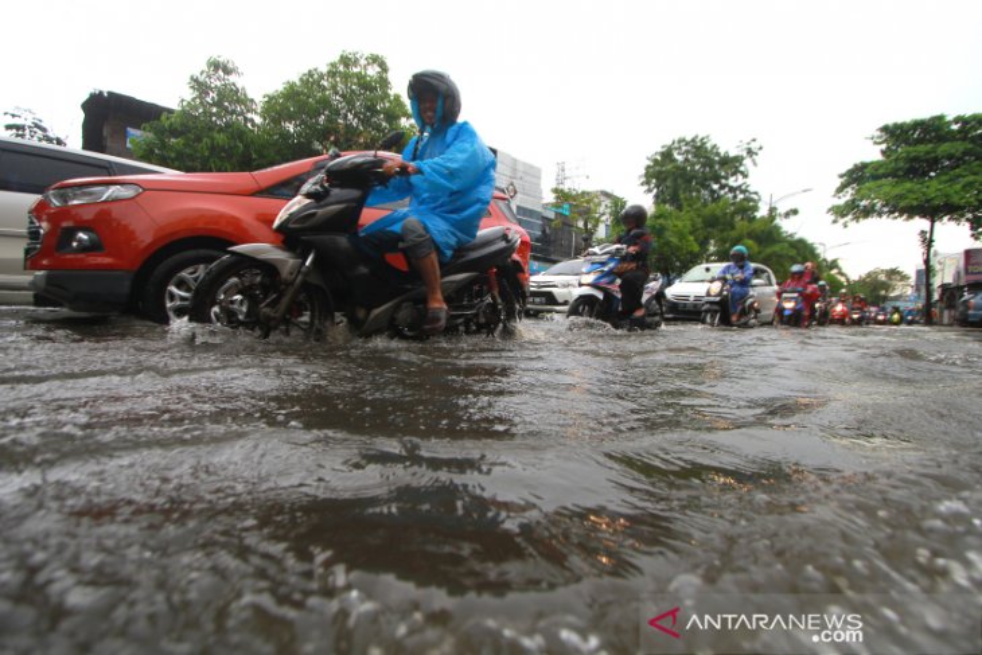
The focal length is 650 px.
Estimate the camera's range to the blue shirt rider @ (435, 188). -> 3.98 m.
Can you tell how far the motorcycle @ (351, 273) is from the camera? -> 3.92 m.
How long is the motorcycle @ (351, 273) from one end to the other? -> 1.86 m.
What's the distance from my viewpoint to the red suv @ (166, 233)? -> 4.31 m.
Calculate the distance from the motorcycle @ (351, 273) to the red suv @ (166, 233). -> 1.41 m.
